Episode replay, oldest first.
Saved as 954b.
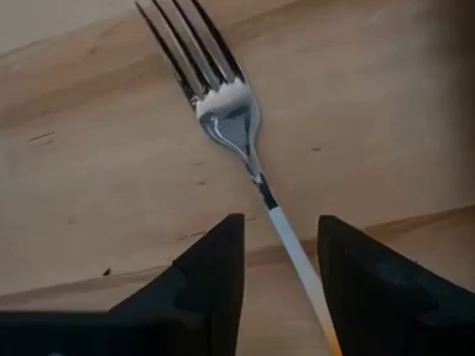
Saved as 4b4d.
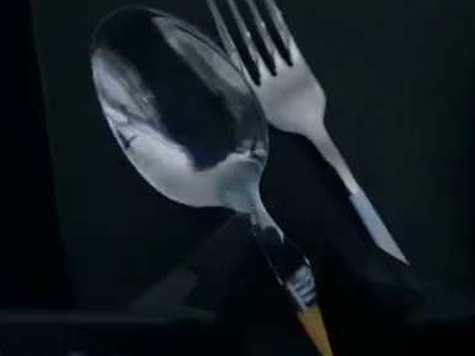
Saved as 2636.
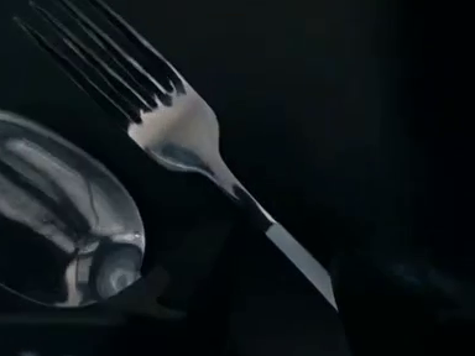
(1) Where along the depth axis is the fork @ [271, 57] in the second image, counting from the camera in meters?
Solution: 0.120
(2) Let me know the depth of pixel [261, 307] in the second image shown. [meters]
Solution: 0.114
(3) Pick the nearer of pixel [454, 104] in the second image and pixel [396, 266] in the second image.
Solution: pixel [396, 266] in the second image
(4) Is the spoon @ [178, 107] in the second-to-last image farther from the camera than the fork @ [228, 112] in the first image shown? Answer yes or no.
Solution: no
